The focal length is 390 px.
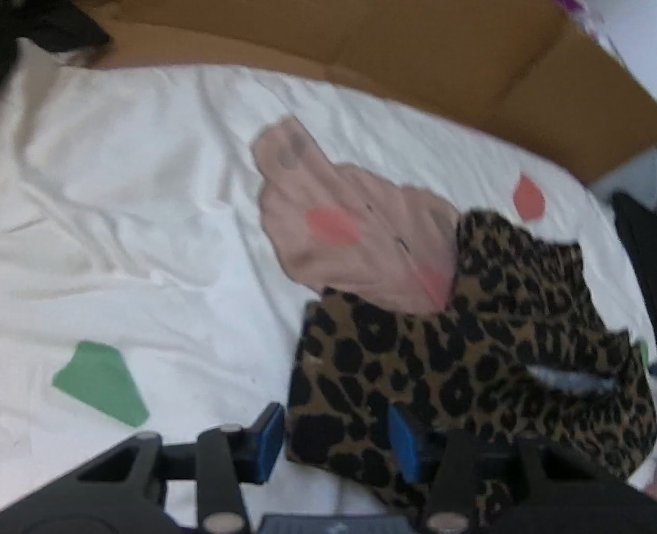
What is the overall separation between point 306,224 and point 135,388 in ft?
0.475

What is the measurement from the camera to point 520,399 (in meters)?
0.210

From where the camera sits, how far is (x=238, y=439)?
0.089m

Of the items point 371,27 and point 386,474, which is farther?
point 371,27

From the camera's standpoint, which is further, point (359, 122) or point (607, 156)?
point (607, 156)

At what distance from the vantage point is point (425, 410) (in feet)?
0.632

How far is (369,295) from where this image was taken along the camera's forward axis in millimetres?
238

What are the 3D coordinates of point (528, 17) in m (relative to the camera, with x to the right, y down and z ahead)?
(0.230, -0.308, 0.332)

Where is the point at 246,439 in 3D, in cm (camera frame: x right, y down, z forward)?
(-2.2, 4.5, 9.0)

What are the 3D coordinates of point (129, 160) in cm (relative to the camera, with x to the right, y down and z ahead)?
(-12.7, -7.2, 21.3)

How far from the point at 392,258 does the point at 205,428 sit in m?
0.159

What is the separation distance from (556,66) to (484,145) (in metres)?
0.159

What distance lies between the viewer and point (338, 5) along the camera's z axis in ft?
1.244

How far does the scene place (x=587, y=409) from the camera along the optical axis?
22.9 cm

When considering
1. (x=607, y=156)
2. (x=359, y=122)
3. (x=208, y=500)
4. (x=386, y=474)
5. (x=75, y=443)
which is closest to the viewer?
(x=208, y=500)

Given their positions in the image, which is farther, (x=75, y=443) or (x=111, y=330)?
(x=111, y=330)

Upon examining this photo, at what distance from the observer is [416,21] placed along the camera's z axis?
1.245 ft

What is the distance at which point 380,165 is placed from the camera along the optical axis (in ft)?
1.021

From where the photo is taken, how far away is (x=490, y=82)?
0.421 metres

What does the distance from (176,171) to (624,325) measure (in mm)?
470

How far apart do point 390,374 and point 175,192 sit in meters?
0.167

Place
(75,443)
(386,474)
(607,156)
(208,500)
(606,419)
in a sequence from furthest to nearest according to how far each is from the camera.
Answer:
(607,156) → (606,419) → (386,474) → (75,443) → (208,500)

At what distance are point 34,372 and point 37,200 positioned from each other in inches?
3.82
